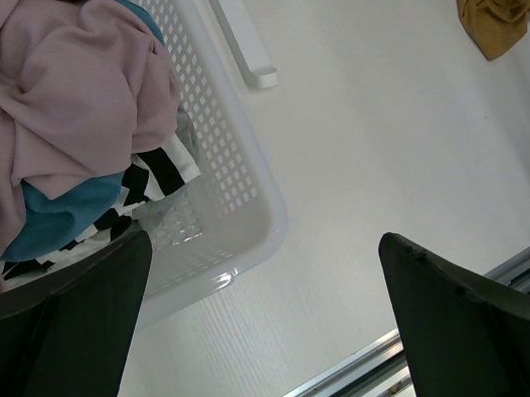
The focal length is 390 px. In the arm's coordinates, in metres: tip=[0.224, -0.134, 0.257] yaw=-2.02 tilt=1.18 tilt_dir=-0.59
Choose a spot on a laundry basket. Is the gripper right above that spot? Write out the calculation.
Laundry basket: pixel (225, 225)
Spot straight below the gripper: (204, 269)
Gap right in the picture ≈ 0.027 m
Gap up in the picture ≈ 0.046 m
Picture right, in the arm's axes = (cos(yaw), sin(yaw)) = (cos(-2.02), sin(-2.02)) = (-0.434, -0.901)
Picture up, in the arm's axes = (-sin(yaw), cos(yaw)) = (0.901, -0.434)
Move = gap right * picture right + gap up * picture up = 0.027 * (-0.434, -0.901) + 0.046 * (0.901, -0.434) = (0.030, -0.044) m
New position = tip + move = (0.224, -0.134) + (0.030, -0.044) = (0.254, -0.178) m
Length of the move = sqrt(0.030^2 + (-0.044)^2) = 0.053 m
Lined up (within 0.02 m)? 0.053 >= 0.02, so no
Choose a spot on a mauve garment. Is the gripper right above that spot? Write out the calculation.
Mauve garment: pixel (64, 88)
Spot straight below the gripper: (204, 269)
Gap right in the picture ≈ -0.097 m
Gap up in the picture ≈ 0.094 m
Picture right, in the arm's axes = (cos(yaw), sin(yaw)) = (cos(-2.02), sin(-2.02)) = (-0.434, -0.901)
Picture up, in the arm's axes = (-sin(yaw), cos(yaw)) = (0.901, -0.434)
Move = gap right * picture right + gap up * picture up = -0.097 * (-0.434, -0.901) + 0.094 * (0.901, -0.434) = (0.127, 0.047) m
New position = tip + move = (0.224, -0.134) + (0.127, 0.047) = (0.351, -0.087) m
Length of the move = sqrt(0.127^2 + 0.047^2) = 0.135 m
Lined up (within 0.02 m)? 0.135 >= 0.02, so no
